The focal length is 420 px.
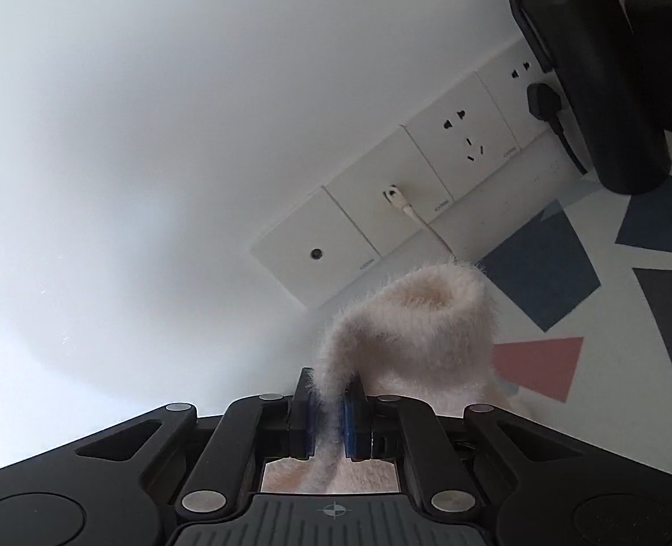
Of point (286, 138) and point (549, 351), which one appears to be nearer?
point (549, 351)

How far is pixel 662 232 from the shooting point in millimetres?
259

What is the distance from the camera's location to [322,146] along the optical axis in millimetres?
329

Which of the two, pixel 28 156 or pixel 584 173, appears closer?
pixel 28 156

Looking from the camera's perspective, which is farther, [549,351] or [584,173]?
[584,173]

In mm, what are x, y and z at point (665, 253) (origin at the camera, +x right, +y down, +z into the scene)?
(249, -15, 247)

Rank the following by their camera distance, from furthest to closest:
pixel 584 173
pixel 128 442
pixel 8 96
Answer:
pixel 584 173
pixel 8 96
pixel 128 442

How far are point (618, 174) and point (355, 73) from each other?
0.242 meters

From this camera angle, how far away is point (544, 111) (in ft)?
1.068

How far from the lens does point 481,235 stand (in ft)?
1.250

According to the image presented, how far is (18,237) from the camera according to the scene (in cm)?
31.5

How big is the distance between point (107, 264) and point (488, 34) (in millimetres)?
392

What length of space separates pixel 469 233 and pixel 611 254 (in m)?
0.136

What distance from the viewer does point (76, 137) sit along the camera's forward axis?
29.1 centimetres

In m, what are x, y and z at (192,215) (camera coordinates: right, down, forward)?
(-0.120, -0.048, 0.337)

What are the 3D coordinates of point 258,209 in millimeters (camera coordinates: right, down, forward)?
(-64, -53, 344)

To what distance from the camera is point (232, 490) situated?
2.31 inches

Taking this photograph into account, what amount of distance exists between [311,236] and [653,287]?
0.912 feet

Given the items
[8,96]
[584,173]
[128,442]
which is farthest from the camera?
[584,173]

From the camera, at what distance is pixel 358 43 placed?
0.297m

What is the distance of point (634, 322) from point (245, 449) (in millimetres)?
274

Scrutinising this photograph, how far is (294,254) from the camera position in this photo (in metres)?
0.365

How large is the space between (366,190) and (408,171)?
0.131 feet
